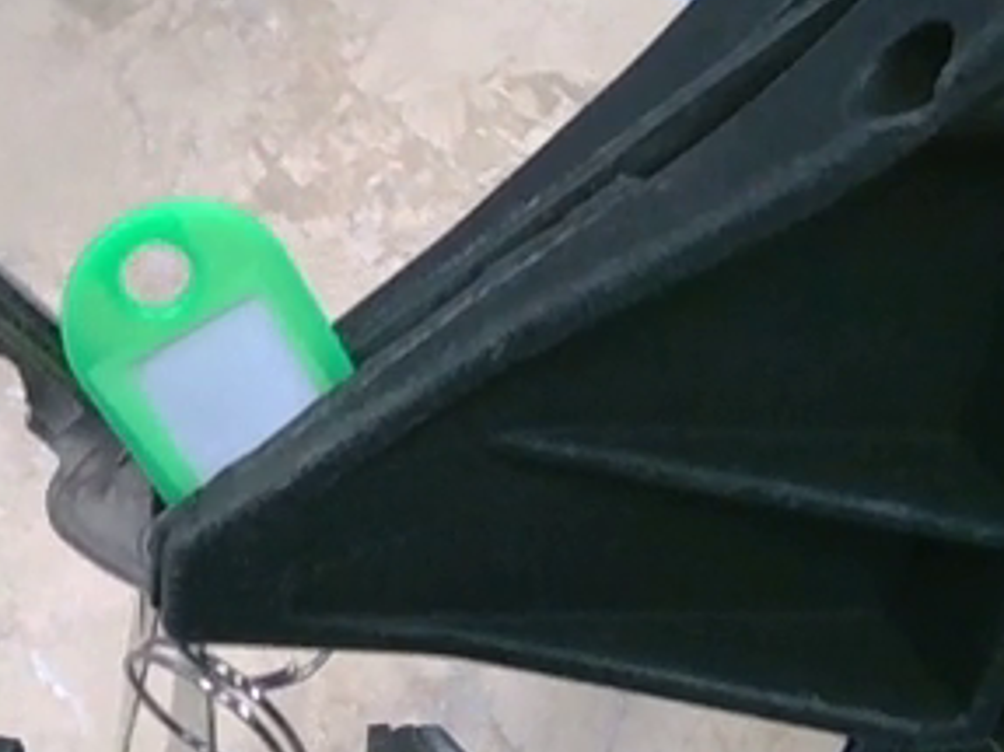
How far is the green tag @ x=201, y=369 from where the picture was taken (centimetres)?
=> 14 centimetres.
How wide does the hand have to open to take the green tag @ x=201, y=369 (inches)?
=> 1 inch.
